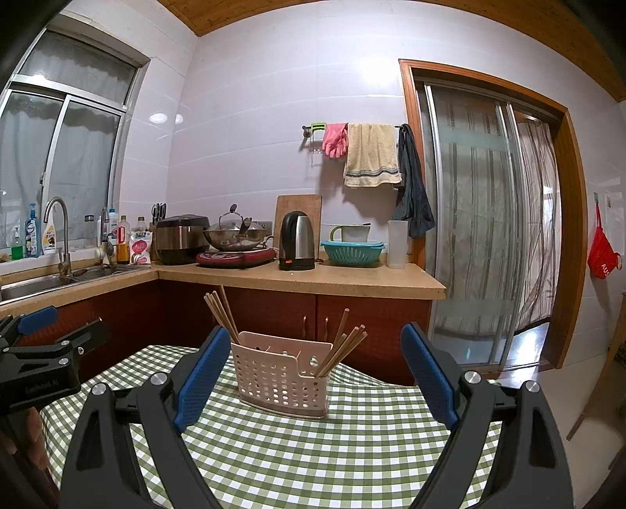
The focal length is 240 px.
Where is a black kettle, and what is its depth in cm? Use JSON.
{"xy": [296, 255], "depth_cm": 93.6}
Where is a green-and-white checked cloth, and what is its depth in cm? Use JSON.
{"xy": [379, 442], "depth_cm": 32.3}
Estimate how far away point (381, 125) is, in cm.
108.8
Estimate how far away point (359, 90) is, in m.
1.156
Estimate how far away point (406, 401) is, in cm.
43.0
